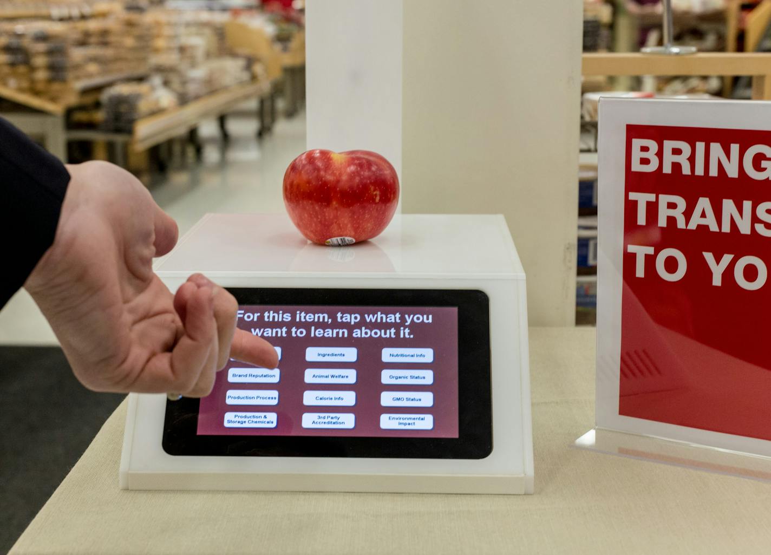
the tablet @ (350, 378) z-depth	73.8 centimetres
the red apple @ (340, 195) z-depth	80.2 centimetres
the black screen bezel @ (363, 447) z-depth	72.9 centimetres
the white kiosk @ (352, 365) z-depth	74.0 centimetres
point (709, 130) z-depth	72.9 centimetres
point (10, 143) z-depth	55.7 centimetres
